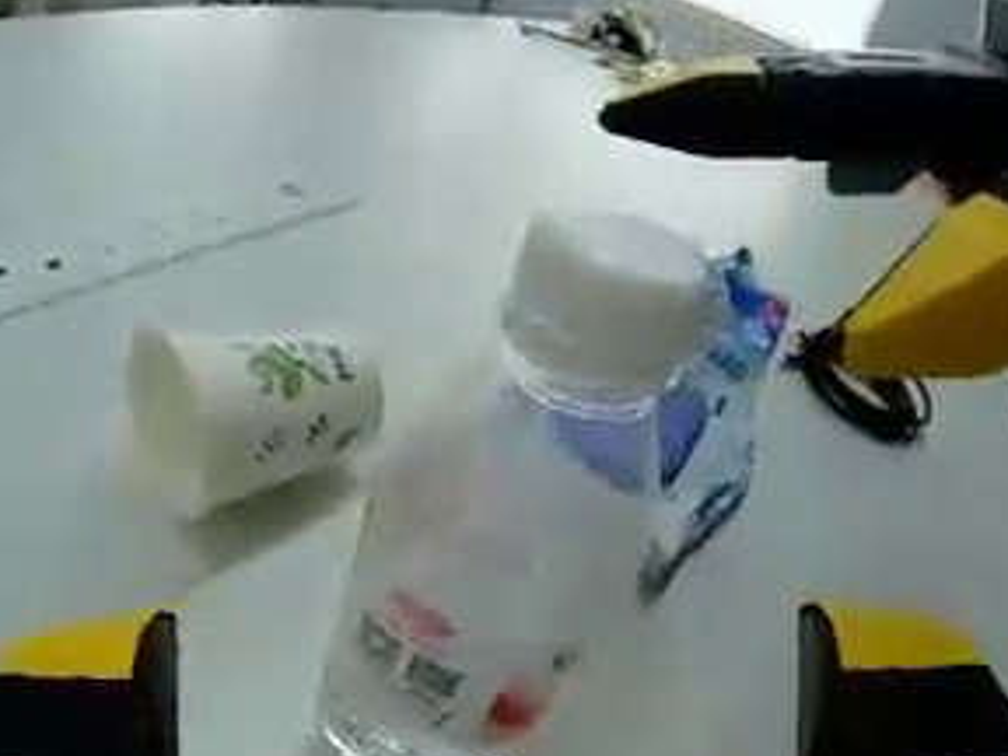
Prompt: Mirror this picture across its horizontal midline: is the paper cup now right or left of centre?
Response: Left.

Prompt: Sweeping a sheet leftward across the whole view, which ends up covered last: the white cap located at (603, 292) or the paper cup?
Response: The paper cup.

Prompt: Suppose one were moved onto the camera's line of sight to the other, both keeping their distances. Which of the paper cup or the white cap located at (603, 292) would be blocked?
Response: The paper cup.

